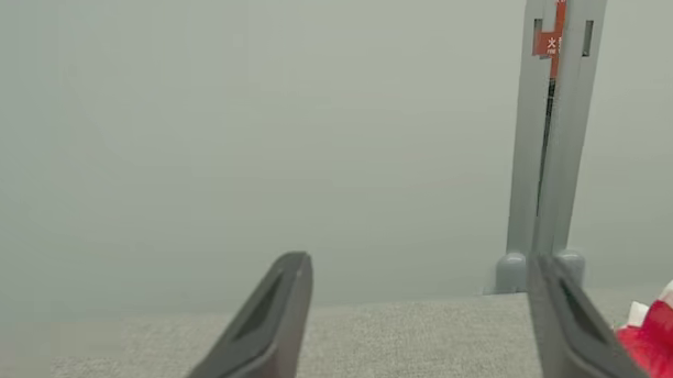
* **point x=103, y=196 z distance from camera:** 60.6 cm
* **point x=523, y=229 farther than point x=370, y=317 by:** 28.9 cm
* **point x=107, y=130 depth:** 57.8 cm
